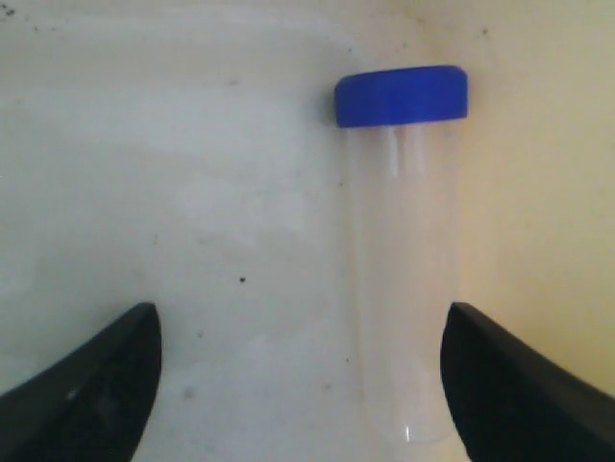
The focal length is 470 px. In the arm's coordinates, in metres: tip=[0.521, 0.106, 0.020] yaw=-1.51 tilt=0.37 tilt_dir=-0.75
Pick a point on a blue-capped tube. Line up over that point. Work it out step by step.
Blue-capped tube: at (401, 280)
Where the gripper would land: (283, 311)
Offset right in the image ≈ 0.037 m
Offset up in the image ≈ 0.009 m
Image right, in the arm's axes = (cos(yaw), sin(yaw)) = (cos(-1.51), sin(-1.51)) = (0.061, -0.998)
Image up, in the arm's axes = (-sin(yaw), cos(yaw)) = (0.998, 0.061)
Move = offset right * image right + offset up * image up = 0.037 * (0.061, -0.998) + 0.009 * (0.998, 0.061) = (0.011, -0.036) m
New position = tip + move = (0.521, 0.106) + (0.011, -0.036) = (0.532, 0.070) m
Distance to move = sqrt(0.011^2 + (-0.036)^2) = 0.038 m
Lined up before moving (within 0.02 m)? 0.038 >= 0.02, so no
